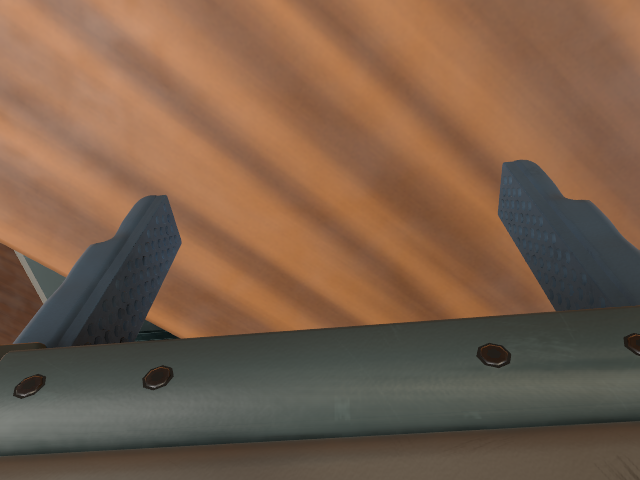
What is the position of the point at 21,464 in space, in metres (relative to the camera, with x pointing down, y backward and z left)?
(0.029, -0.062, 0.039)

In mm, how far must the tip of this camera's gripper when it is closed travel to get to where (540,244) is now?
66

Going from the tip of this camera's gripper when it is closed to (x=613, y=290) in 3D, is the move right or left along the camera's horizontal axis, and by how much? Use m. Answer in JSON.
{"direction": "right", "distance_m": 0.055}

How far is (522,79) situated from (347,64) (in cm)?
8.7

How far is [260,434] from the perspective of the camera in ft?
0.208

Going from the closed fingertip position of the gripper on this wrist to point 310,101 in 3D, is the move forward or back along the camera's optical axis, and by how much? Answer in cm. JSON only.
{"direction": "forward", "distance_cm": 8.2}

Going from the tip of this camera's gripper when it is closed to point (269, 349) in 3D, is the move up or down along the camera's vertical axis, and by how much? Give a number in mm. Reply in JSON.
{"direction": "down", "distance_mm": 30}

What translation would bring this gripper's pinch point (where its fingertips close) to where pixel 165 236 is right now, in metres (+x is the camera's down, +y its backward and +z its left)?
(0.011, 0.006, 0.056)

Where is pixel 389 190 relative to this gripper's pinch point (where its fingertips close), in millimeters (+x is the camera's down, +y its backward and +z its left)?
(-16, -109, -35)

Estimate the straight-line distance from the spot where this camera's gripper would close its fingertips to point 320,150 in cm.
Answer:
10.3

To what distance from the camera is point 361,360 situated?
7.1 centimetres

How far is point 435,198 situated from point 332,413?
22.5 centimetres

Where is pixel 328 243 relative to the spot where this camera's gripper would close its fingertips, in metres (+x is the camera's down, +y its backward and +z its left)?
(0.014, -0.129, -0.001)

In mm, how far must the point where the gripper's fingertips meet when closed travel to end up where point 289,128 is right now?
104

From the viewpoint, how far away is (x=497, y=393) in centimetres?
6.4

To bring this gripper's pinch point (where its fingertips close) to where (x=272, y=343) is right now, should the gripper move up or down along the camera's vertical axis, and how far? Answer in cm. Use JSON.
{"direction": "down", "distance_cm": 2.9}

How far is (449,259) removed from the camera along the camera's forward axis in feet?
0.974

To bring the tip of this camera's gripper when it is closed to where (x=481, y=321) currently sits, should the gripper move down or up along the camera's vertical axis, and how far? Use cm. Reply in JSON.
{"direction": "down", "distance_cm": 2.5}

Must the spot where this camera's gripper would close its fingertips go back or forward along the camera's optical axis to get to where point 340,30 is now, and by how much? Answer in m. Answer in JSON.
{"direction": "forward", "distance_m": 0.064}

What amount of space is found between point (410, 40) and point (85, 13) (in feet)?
0.506
